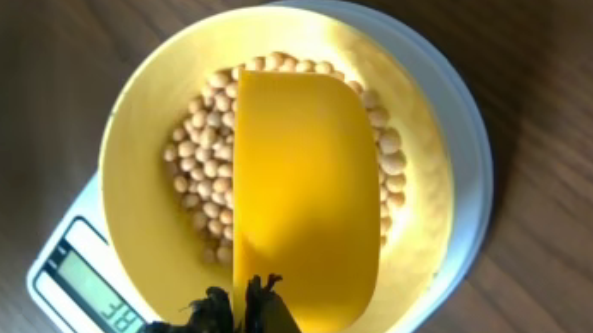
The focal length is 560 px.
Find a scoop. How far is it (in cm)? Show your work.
Location: (305, 151)
Edge pixels: (235, 204), (377, 204)
Apparent span = 377 - 235 = 142 px
True span ≈ 3.1 cm
Depth = focal length * true span / apparent span = 560 * 3.1 / 142 = 12.2 cm
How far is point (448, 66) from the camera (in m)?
0.215
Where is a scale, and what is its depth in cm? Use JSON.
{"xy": [81, 289], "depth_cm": 28.0}
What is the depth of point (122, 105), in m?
0.195
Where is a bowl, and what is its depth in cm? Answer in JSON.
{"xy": [240, 33], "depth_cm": 19.2}
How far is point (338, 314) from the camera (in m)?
0.114
